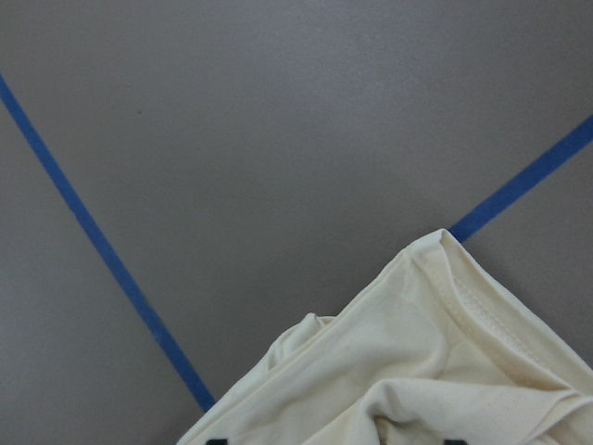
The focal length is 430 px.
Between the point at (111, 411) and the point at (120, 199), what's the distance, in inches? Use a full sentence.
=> The vector from the point at (111, 411) to the point at (120, 199) has a length of 5.2 in.
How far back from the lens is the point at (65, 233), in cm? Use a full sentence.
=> From the lens, the point at (65, 233) is about 28.7 cm away.
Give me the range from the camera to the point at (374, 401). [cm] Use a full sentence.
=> The point at (374, 401) appears at a camera distance of 19.7 cm.
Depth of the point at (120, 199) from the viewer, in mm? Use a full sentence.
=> The z-distance from the camera to the point at (120, 199) is 278 mm.
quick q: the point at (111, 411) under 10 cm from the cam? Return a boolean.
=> False
